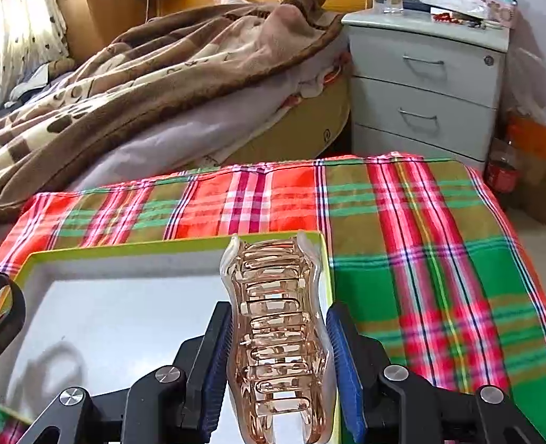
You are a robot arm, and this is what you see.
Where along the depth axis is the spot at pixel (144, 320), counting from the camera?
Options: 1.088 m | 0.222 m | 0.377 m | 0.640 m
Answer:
0.222 m
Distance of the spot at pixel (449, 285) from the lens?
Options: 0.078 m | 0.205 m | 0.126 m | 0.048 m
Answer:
0.205 m
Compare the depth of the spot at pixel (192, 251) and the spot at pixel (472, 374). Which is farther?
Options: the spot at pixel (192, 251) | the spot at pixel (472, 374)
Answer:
the spot at pixel (192, 251)
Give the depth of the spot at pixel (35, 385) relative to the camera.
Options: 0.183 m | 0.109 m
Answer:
0.183 m
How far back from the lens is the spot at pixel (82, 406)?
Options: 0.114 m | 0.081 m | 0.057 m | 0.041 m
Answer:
0.057 m
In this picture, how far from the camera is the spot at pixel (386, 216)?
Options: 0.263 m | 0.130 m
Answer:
0.263 m
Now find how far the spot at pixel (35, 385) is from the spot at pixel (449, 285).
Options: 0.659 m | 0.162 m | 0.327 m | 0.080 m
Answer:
0.327 m
